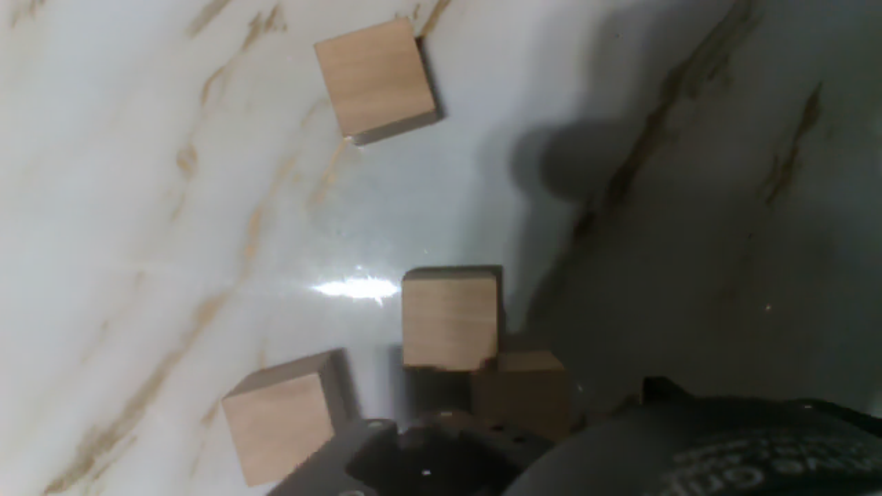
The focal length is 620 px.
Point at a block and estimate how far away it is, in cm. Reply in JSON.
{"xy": [368, 59], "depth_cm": 18.8}
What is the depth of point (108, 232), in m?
0.219
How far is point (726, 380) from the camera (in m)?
0.225
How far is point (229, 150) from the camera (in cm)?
21.8
